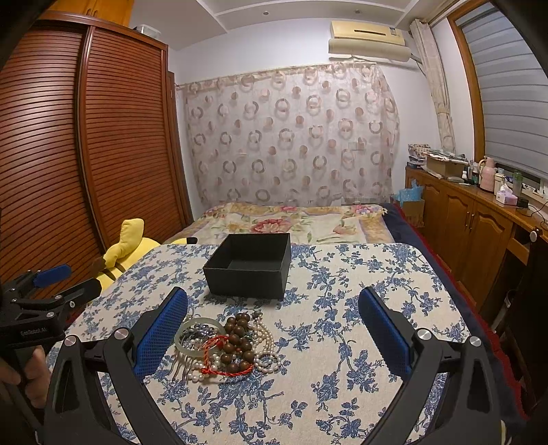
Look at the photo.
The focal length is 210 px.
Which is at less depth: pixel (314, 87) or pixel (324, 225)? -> pixel (324, 225)
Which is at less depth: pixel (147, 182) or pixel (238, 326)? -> pixel (238, 326)
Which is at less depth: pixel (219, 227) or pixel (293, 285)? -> pixel (293, 285)
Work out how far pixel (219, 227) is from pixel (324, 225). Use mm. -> 664 millimeters
